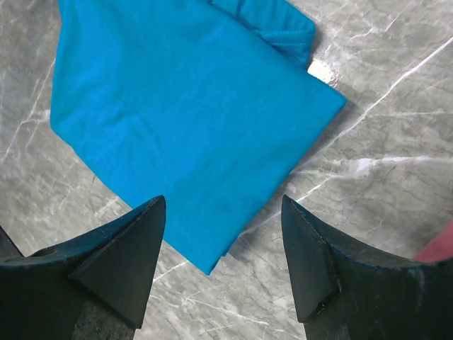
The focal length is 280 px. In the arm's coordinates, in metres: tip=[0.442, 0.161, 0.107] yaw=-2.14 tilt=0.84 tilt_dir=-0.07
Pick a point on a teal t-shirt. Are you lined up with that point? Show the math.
Teal t-shirt: pixel (187, 100)
Where the gripper would land, going straight down: (269, 179)
Error right in the picture ≈ -0.073 m
Error up in the picture ≈ 0.060 m
Picture right, in the arm's axes = (cos(yaw), sin(yaw)) = (cos(-2.14), sin(-2.14)) = (-0.539, -0.842)
Picture up, in the arm's axes = (-sin(yaw), cos(yaw)) = (0.842, -0.539)
Move = error right × picture right + error up × picture up = -0.073 × (-0.539, -0.842) + 0.060 × (0.842, -0.539) = (0.090, 0.029) m
Target = tip + move = (0.442, 0.161) + (0.090, 0.029) = (0.532, 0.190) m
Distance to move = √(0.090² + 0.029²) = 0.095 m
Lined up (within 0.02 m)? 0.095 ≥ 0.02, so no
